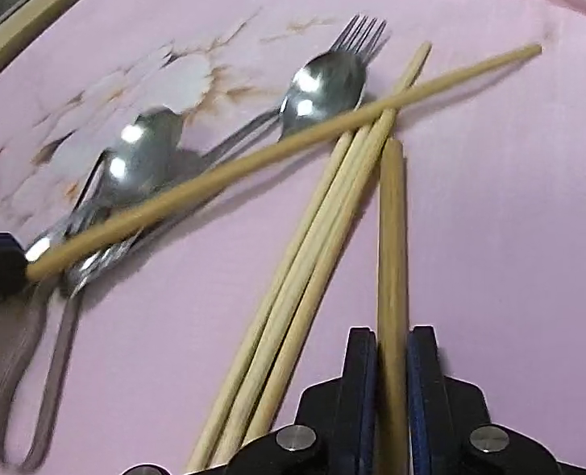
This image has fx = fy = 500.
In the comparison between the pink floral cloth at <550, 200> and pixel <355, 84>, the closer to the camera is the pink floral cloth at <550, 200>.
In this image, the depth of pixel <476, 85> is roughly 19.5 centimeters.
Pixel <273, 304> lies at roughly 15.2 centimeters from the camera.
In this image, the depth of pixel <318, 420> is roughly 8.9 centimeters.
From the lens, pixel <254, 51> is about 26.0 centimeters away.
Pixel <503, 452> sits 6.9 centimeters from the camera.
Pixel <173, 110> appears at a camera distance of 24.5 centimeters.
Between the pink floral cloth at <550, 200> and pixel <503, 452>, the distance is 10.5 centimeters.
